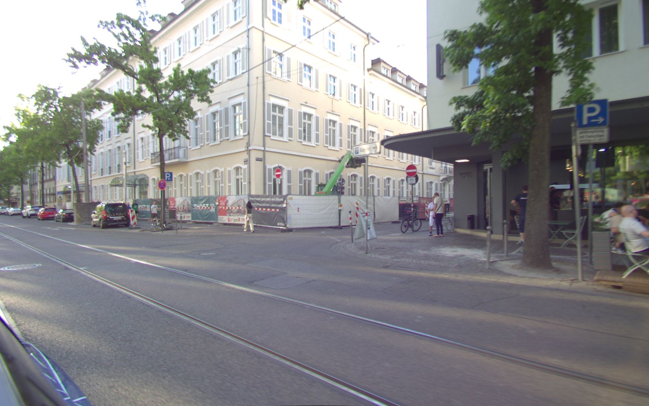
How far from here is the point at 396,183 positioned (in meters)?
34.4

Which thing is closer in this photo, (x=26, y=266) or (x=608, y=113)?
(x=608, y=113)

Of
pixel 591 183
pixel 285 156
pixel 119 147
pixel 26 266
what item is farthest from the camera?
pixel 119 147

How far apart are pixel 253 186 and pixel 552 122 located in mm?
16751

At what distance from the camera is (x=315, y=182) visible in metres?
25.3

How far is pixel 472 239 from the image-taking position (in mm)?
12254

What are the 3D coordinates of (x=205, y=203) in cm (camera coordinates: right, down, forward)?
(-808, 9, 2382)

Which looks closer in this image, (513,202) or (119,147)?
(513,202)

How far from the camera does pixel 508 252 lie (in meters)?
8.66

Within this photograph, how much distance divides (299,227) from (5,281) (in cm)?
1283

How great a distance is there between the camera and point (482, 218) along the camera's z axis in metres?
14.1

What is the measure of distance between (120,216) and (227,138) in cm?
975

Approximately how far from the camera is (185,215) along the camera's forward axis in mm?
25634

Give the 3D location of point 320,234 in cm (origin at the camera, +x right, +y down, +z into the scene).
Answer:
(5, 161, 1712)

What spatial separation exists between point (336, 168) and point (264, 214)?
9.63m

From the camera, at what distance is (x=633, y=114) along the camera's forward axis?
28.4ft

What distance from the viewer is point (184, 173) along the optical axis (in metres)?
27.3

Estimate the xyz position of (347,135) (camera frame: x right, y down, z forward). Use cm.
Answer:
(232, -539, 2825)

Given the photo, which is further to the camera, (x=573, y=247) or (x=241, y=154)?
(x=241, y=154)

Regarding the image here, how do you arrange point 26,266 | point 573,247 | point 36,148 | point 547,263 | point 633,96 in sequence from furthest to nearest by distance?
point 36,148
point 573,247
point 26,266
point 633,96
point 547,263

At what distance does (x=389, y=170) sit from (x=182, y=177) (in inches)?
753

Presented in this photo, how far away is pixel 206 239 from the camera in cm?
1536

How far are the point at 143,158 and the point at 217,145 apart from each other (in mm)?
13091
